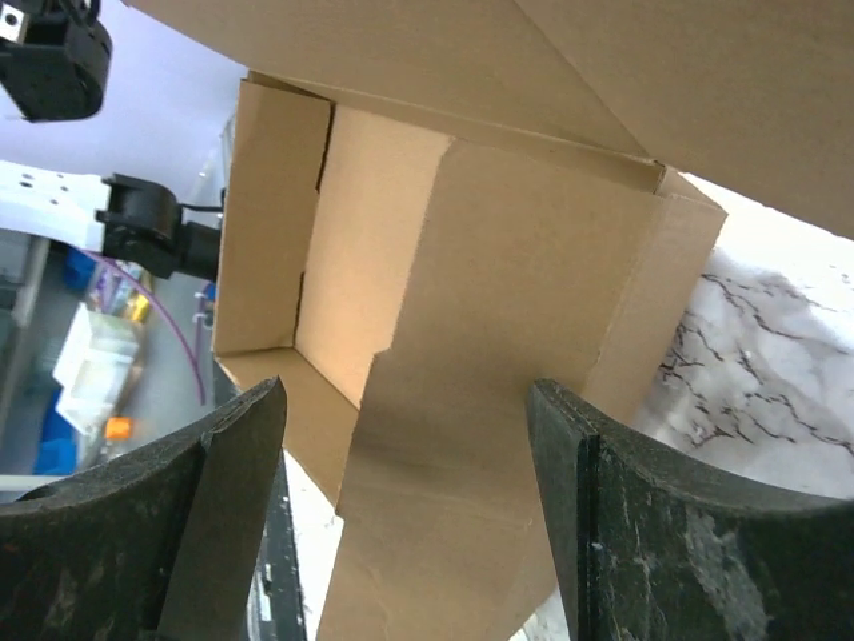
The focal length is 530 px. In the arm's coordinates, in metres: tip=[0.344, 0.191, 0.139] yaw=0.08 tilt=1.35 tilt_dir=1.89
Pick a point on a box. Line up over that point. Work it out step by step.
Box: pixel (487, 267)
Spot straight below the gripper: (406, 387)
Offset right in the picture ≈ 0.029 m
Offset up in the picture ≈ 0.028 m
Picture right, in the arm's axes = (cos(yaw), sin(yaw)) = (cos(0.08), sin(0.08)) = (0.997, 0.080)
Picture up, in the arm's axes = (-sin(yaw), cos(yaw)) = (-0.080, 0.997)
Move = offset right · picture right + offset up · picture up = 0.029 · (0.997, 0.080) + 0.028 · (-0.080, 0.997) = (0.027, 0.030) m
New position = tip + move = (0.344, 0.191) + (0.027, 0.030) = (0.371, 0.221) m
Length of the move = √(0.027² + 0.030²) = 0.040 m
Lined up before moving (within 0.02 m)? 0.040 ≥ 0.02, so no
